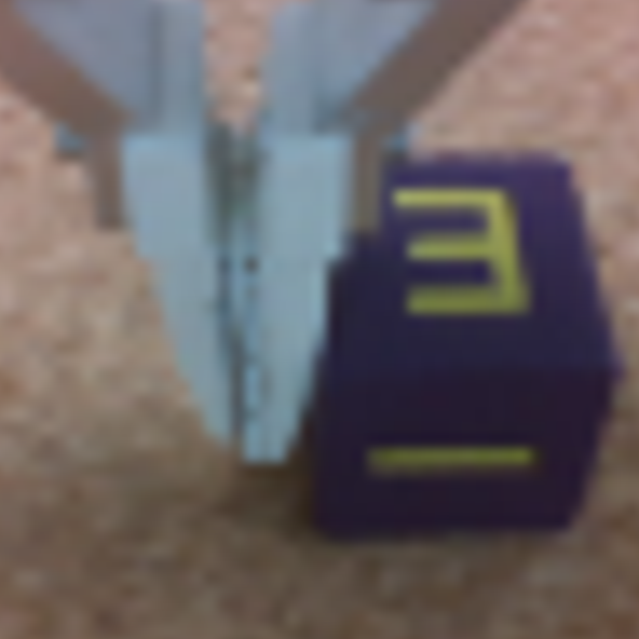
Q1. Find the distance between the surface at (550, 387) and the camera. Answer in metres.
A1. 0.225 metres.

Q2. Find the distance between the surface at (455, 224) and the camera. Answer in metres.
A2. 0.250 metres.

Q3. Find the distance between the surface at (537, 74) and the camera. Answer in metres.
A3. 0.247 metres.

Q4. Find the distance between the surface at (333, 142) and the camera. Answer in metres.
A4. 0.205 metres.

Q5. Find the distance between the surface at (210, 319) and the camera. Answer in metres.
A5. 0.230 metres.

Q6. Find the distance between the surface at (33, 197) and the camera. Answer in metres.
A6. 0.228 metres.

